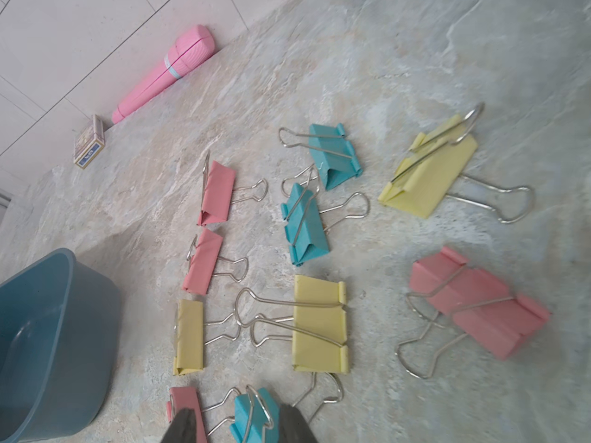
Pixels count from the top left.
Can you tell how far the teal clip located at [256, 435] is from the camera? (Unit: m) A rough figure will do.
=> The teal clip located at [256, 435] sits about 0.17 meters away.
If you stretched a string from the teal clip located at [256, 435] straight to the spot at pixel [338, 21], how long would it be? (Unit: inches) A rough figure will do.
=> Approximately 13 inches.
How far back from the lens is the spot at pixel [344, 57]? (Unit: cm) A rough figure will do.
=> Around 30 centimeters.
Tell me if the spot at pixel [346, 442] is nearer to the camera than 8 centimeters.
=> no
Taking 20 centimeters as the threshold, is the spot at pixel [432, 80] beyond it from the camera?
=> yes
